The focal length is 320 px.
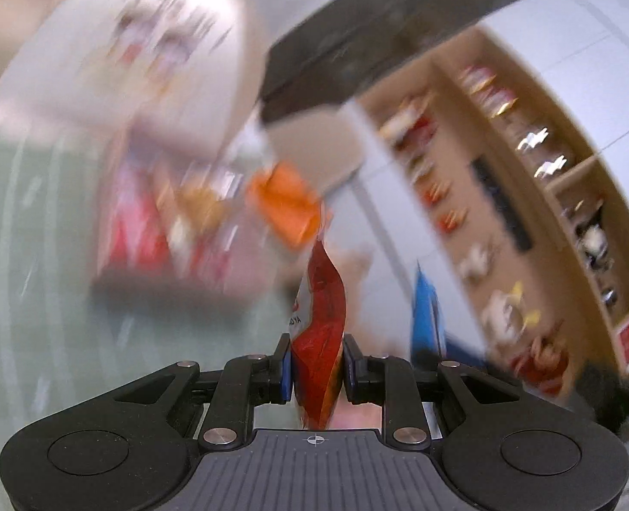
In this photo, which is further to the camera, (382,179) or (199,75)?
(382,179)

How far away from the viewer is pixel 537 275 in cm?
114.1

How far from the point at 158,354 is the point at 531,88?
63.41 inches

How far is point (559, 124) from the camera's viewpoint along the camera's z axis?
1.027 metres

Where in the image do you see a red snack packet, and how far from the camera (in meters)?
(320, 320), 0.118 meters

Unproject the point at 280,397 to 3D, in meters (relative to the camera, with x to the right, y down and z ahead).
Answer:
(-0.011, 0.045, 0.095)

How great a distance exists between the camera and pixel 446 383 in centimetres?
8.0

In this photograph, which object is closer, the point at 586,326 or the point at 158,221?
the point at 158,221

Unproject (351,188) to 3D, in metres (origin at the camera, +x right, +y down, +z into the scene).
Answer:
(0.157, -0.280, 1.332)

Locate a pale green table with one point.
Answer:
[33,281]

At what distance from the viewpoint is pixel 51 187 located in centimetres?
24.5

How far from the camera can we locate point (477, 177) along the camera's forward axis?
129.9 cm

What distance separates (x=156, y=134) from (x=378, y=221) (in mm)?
1027

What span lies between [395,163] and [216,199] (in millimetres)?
1066

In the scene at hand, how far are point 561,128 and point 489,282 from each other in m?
0.782

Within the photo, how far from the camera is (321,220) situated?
21.98 inches

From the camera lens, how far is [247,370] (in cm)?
9.2

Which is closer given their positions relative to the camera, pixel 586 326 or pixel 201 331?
pixel 201 331

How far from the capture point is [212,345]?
0.337 m
